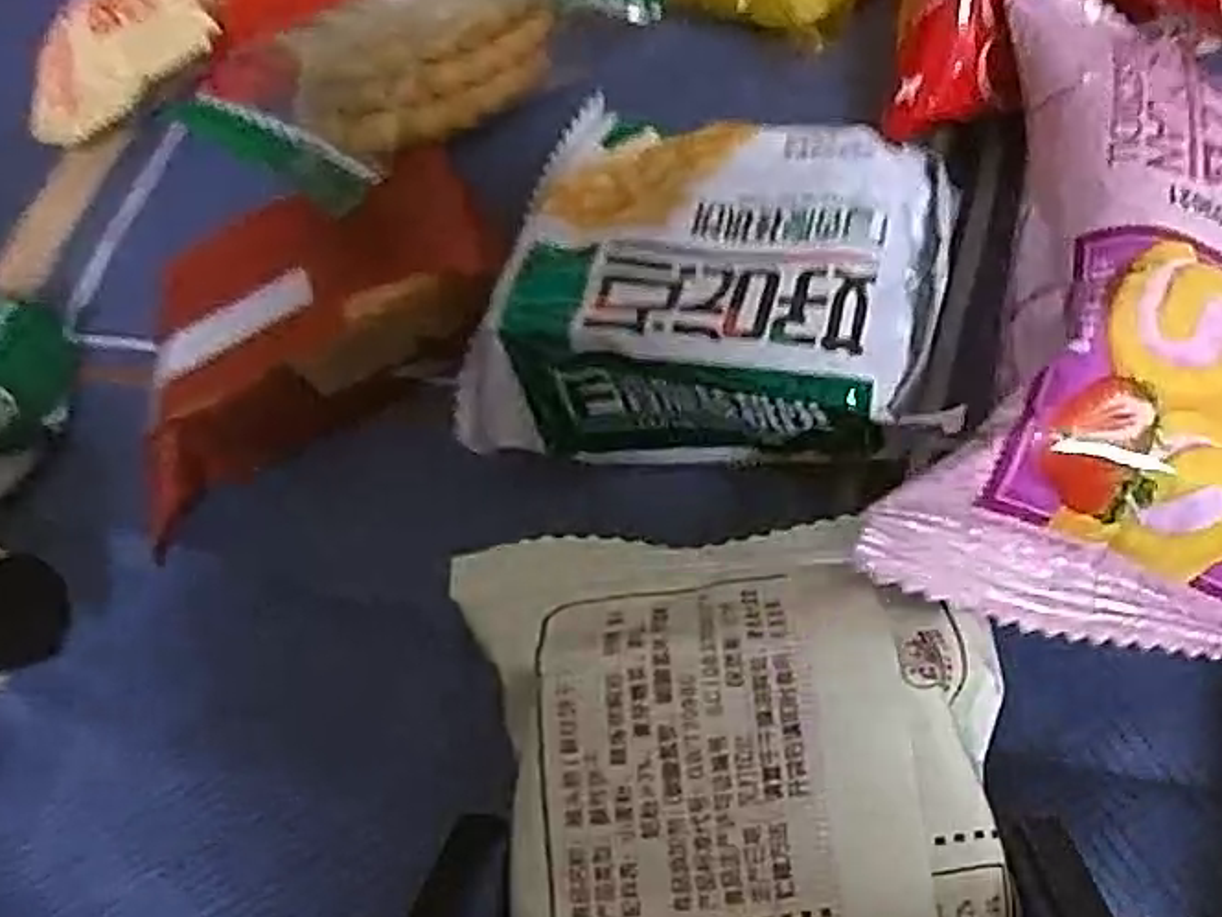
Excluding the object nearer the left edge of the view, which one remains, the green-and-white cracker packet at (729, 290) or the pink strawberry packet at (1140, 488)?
the pink strawberry packet
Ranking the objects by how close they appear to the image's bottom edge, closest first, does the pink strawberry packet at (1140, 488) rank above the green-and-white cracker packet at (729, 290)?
yes
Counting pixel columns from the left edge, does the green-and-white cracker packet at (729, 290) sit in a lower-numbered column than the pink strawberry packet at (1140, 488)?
yes
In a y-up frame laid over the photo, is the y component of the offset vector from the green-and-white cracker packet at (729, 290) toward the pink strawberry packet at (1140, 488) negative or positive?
negative
